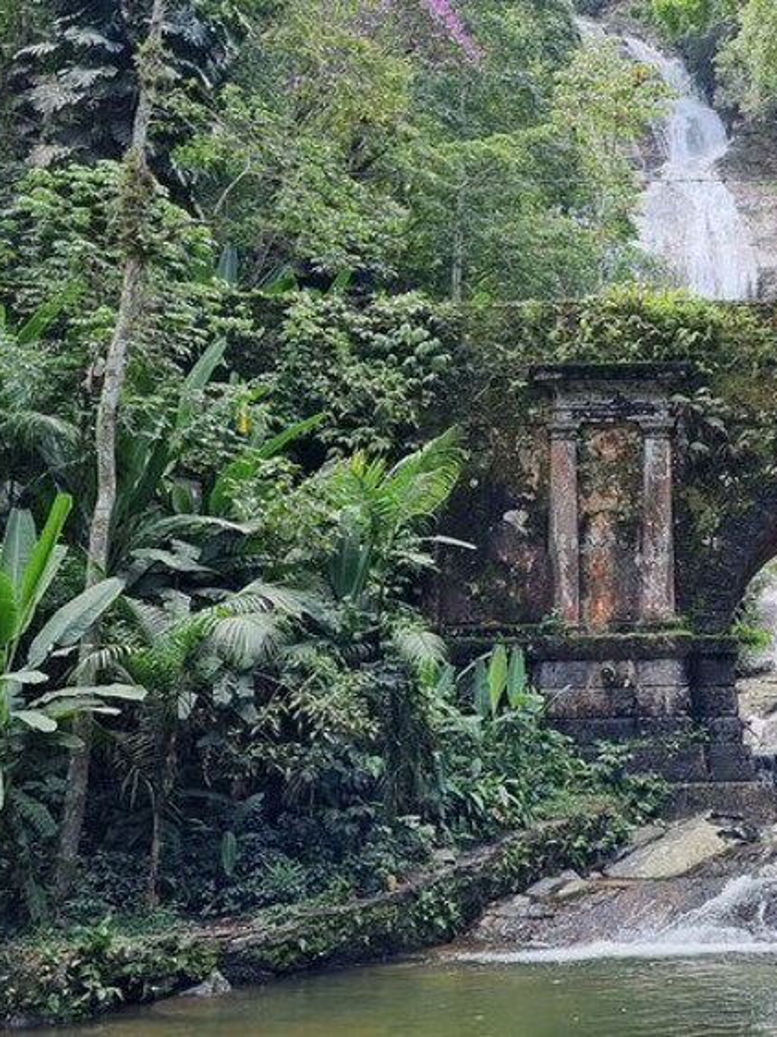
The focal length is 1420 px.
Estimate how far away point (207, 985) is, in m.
8.08
